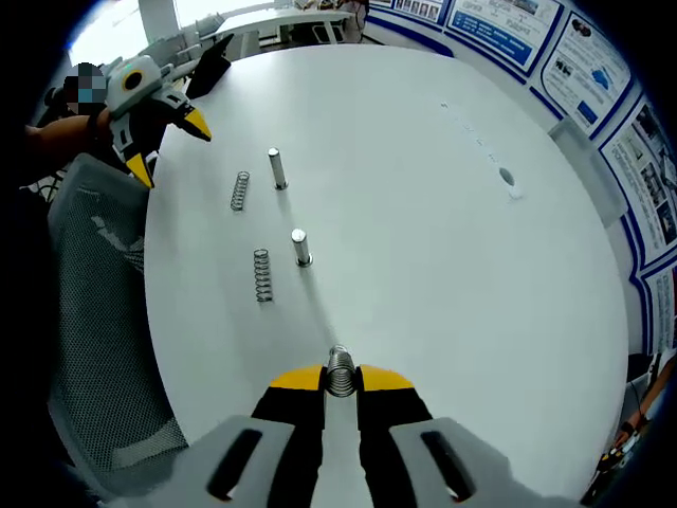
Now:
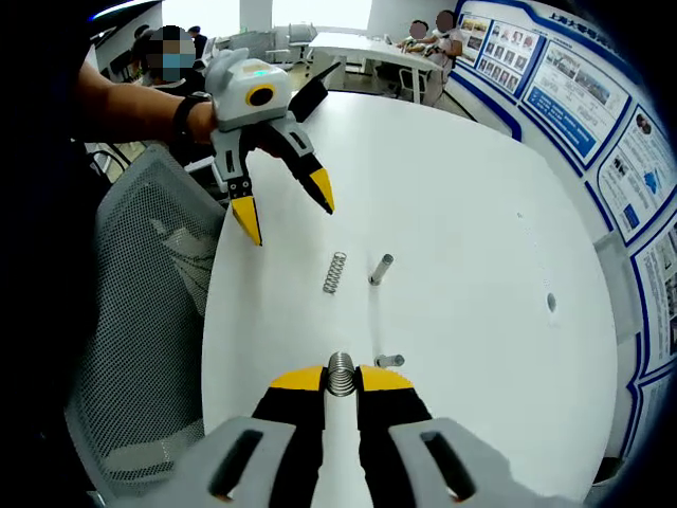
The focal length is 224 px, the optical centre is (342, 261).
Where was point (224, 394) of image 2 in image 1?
[177, 349]
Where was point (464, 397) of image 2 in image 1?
[430, 286]
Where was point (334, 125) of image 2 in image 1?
[241, 88]
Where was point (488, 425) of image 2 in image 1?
[476, 318]
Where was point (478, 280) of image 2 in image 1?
[407, 165]
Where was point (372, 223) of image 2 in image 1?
[279, 146]
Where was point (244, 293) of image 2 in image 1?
[175, 247]
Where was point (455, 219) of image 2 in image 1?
[367, 120]
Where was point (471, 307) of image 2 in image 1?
[404, 190]
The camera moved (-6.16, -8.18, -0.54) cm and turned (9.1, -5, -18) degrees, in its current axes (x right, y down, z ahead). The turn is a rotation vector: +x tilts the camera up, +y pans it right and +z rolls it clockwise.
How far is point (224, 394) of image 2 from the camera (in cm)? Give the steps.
Same point in image 1: (177, 349)
Lens distortion: too large to triangulate
Depth by eye ≈ 19.4 cm
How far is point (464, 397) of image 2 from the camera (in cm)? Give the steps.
Same point in image 1: (430, 286)
Lens distortion: too large to triangulate
Depth by eye ≈ 21.8 cm
